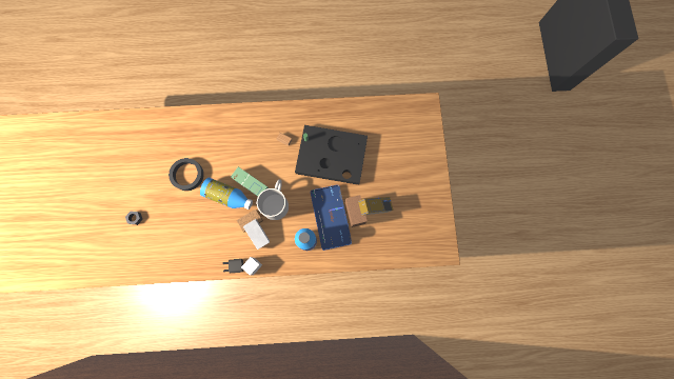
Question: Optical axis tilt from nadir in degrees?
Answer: 12°

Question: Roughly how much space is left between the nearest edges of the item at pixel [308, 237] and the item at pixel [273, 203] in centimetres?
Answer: 7 cm

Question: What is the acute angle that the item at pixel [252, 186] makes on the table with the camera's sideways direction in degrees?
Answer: 35°

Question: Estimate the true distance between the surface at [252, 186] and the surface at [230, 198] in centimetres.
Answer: 7 cm

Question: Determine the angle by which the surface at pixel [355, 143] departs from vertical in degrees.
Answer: 90°

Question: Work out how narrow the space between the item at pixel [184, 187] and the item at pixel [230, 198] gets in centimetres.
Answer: 3 cm

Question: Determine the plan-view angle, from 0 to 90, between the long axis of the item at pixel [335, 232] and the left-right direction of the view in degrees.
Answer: 78°

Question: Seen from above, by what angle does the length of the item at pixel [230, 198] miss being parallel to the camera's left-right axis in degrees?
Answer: 22°

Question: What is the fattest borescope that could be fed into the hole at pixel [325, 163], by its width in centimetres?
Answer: 3 cm

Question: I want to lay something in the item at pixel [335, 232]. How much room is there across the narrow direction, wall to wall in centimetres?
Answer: 9 cm

